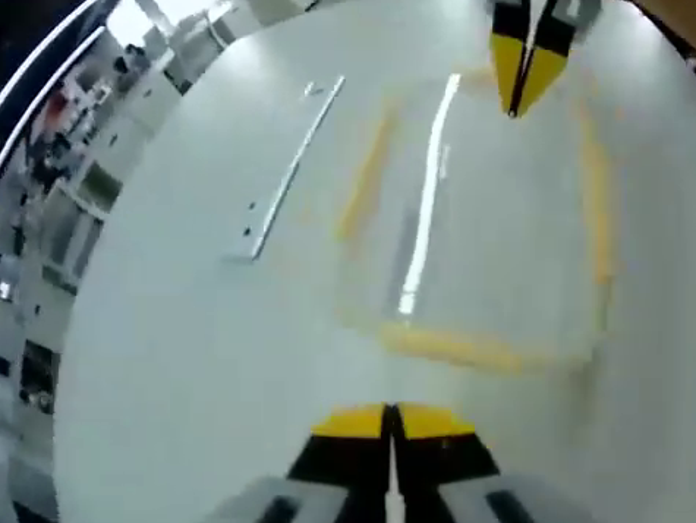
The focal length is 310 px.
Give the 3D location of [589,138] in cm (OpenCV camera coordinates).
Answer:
(22.6, -12.0, 21.1)

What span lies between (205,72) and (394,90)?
0.79 meters

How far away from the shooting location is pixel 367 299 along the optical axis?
23.8cm

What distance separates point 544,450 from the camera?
14.0cm

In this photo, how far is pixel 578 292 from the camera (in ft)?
0.56

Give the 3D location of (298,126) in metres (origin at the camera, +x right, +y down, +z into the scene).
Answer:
(-0.070, -0.177, 0.380)

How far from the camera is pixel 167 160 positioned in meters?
0.55

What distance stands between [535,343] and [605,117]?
0.25 metres

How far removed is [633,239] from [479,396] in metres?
0.17

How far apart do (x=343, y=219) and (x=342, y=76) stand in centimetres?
26.1

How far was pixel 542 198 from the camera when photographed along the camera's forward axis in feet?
0.69

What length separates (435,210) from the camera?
0.25 m

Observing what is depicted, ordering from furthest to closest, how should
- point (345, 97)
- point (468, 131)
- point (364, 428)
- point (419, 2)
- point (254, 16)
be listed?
point (254, 16)
point (419, 2)
point (345, 97)
point (468, 131)
point (364, 428)

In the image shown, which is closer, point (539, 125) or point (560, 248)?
point (560, 248)

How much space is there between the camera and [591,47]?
0.835ft

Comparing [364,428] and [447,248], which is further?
[447,248]

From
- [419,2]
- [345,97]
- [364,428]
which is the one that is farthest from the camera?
[419,2]

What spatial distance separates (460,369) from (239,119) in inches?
19.69

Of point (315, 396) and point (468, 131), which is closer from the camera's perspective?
point (315, 396)

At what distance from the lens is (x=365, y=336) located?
227mm

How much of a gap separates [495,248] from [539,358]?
88 millimetres

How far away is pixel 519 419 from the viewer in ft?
0.52

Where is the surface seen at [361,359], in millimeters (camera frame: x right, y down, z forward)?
(9, 72, 220)
